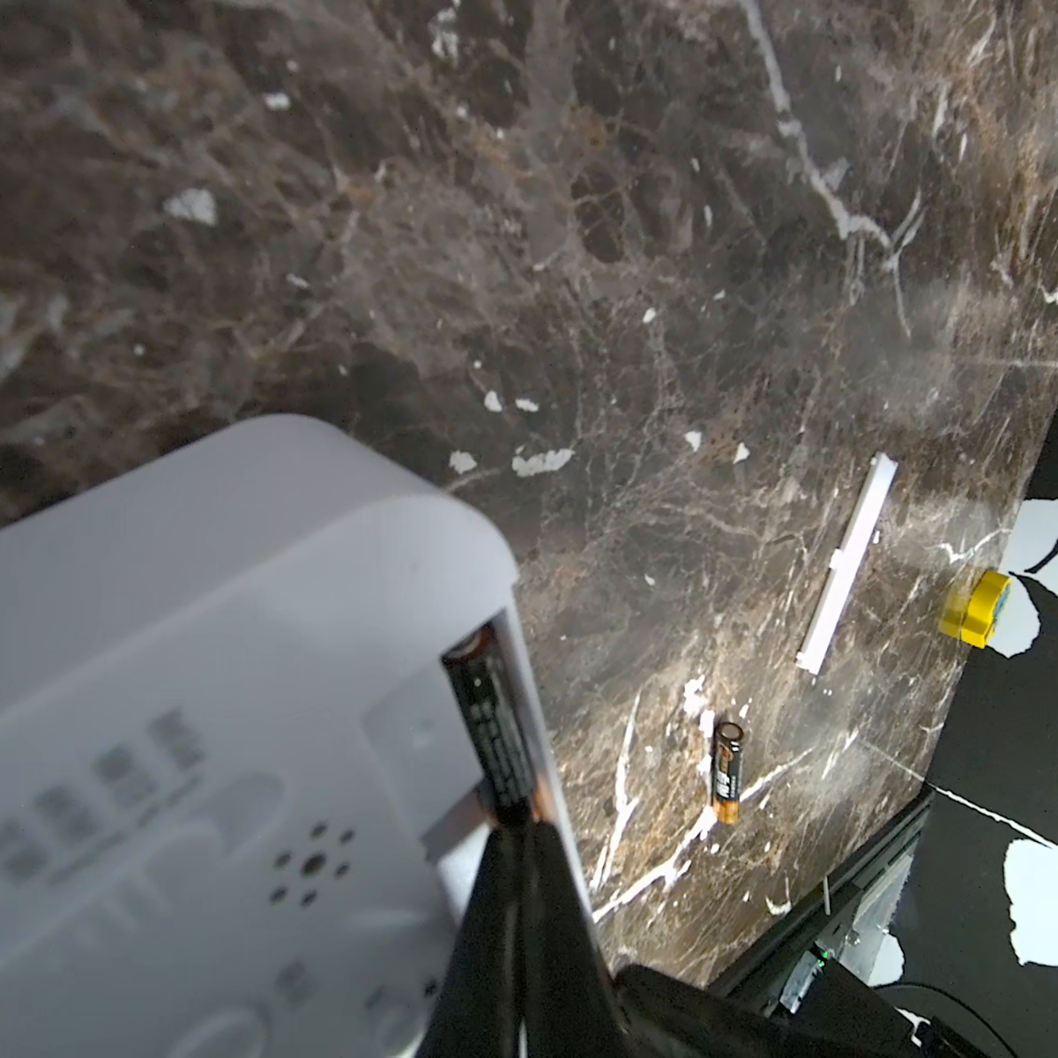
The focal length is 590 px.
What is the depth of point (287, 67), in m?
0.084
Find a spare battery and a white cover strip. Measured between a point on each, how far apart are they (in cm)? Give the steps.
Spare battery: pixel (730, 771), depth ~ 23.0 cm
White cover strip: pixel (846, 569), depth ~ 26.9 cm
Gap in the image plane ~ 9.7 cm
Depth gap = 26.9 - 23.0 = 3.9 cm
Total distance = sqrt(gap in the image plane**2 + depth gap**2) = sqrt(9.7**2 + 3.9**2) = 10.5 cm
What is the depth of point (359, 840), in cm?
6.6
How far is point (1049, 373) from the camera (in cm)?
43.6
